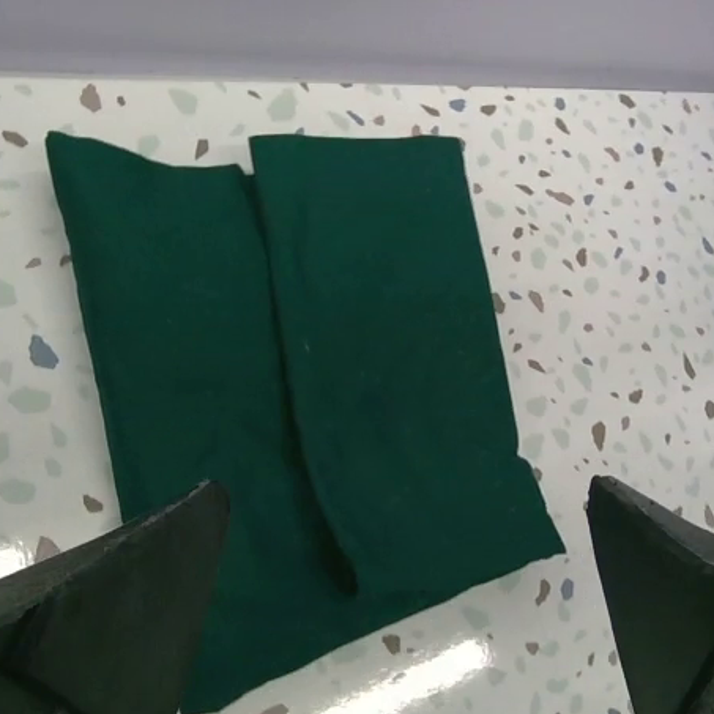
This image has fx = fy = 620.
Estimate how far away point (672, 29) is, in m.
0.605
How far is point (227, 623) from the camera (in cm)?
33.8
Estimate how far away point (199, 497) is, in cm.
12.8
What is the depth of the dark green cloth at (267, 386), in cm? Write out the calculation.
True size ≈ 26.8 cm
Endpoints: (106, 429), (493, 328)
Size in the image = √((493 − 106)² + (429 − 328)²) = 400 px
Distance = focal length × true size / size in the image = 620 × 26.8 / 400 = 41.5 cm
